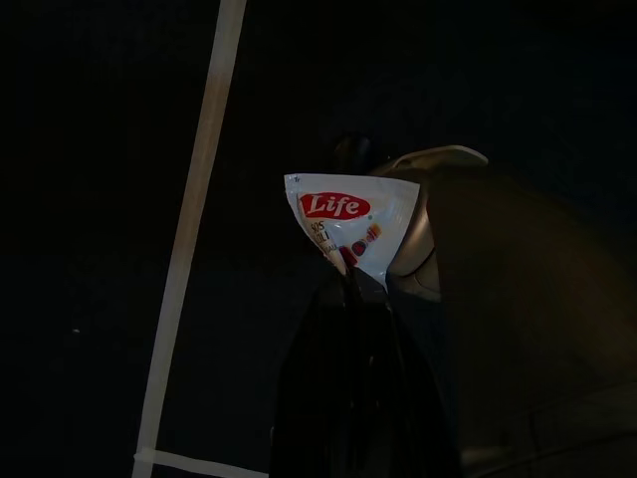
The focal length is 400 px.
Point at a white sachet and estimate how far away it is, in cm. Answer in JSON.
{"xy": [349, 224], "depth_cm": 11.3}
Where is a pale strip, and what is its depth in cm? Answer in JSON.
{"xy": [190, 239], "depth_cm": 64.8}
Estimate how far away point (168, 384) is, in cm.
68.2
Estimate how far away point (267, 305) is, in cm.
66.7
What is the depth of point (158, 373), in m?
0.68
